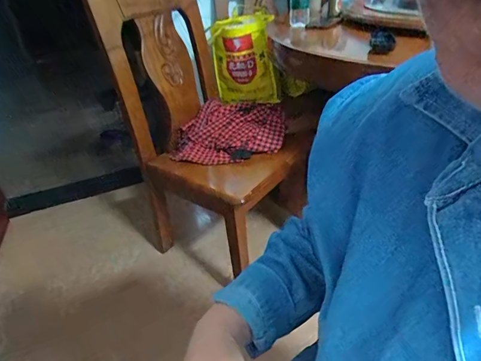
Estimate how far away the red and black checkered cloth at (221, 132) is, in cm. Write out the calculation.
Edge pixels: (178, 130), (283, 139)
Real size ≈ 35.4 cm
Size in pixels = √((283 − 178)² + (139 − 130)²) = 105 px
Focal length ≈ 340 px
Distance from the camera = focal length × real size ÷ size in pixels = 340 × 35.4 ÷ 105 = 114.6 cm
